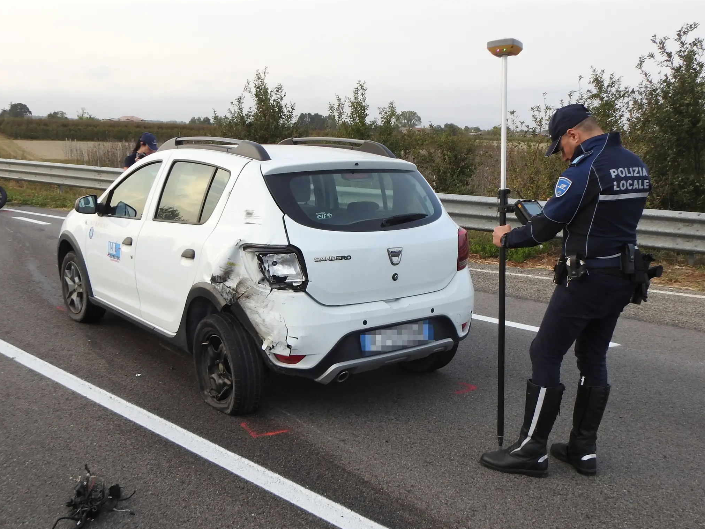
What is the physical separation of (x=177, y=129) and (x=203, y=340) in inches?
1434

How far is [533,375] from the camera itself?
12.7 ft

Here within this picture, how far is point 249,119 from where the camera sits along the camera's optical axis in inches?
787

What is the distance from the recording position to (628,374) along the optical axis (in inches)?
215

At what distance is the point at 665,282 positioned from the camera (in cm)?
871

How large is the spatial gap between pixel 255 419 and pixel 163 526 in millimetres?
1275

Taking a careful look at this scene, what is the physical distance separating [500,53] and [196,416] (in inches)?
113

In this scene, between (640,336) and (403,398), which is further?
(640,336)

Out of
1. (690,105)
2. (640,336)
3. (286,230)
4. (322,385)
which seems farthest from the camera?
(690,105)

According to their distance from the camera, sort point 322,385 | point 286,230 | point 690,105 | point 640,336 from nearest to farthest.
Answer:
1. point 286,230
2. point 322,385
3. point 640,336
4. point 690,105

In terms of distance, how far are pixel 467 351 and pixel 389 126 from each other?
549 inches

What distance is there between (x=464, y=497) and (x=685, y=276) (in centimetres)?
645

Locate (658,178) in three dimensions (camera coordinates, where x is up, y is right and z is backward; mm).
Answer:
(1352, 4801, -11496)

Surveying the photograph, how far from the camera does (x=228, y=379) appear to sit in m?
4.47

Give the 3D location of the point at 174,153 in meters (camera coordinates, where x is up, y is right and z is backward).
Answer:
(0.83, -1.33, -5.28)

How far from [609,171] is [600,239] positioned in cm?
34

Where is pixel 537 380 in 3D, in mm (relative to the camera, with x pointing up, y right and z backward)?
(-618, 979, -3830)

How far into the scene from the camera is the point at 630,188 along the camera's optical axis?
11.6 ft

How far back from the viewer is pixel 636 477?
383 cm

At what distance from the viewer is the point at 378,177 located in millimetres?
4755

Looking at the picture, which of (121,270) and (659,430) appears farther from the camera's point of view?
(121,270)

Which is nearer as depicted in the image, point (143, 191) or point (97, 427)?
point (97, 427)

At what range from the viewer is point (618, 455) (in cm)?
409
